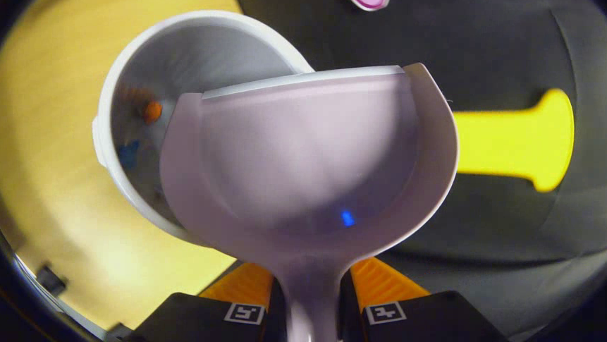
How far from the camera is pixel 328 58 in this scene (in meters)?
0.372

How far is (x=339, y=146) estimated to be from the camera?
0.524ft

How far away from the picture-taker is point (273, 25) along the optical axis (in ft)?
1.308

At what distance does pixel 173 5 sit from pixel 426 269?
34.77 inches

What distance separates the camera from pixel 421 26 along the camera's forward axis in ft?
0.731

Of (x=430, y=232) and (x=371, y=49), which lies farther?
(x=430, y=232)

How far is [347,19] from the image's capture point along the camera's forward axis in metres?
0.290

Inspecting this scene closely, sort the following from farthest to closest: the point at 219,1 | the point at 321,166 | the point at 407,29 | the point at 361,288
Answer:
the point at 219,1 → the point at 407,29 → the point at 321,166 → the point at 361,288

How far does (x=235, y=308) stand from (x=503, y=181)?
14.79 inches

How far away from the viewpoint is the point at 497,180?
254mm

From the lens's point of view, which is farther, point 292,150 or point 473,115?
point 473,115

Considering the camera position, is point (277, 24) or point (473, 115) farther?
point (277, 24)

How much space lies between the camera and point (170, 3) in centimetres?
28.6

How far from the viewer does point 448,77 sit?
9.80 inches

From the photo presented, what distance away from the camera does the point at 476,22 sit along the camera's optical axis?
162mm

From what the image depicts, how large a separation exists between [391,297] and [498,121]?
1.018ft

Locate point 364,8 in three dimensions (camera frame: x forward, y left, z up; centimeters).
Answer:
(25.2, -9.3, 28.2)

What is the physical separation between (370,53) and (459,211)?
14.11 inches

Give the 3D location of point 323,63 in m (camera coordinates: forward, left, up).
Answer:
(0.388, -0.038, 0.233)

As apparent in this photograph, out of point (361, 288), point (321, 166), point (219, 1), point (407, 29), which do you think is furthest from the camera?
point (219, 1)

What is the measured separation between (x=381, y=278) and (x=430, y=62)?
12.56 inches

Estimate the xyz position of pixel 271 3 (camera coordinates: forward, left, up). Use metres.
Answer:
(0.358, 0.077, 0.405)

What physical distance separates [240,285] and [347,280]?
0.174 ft
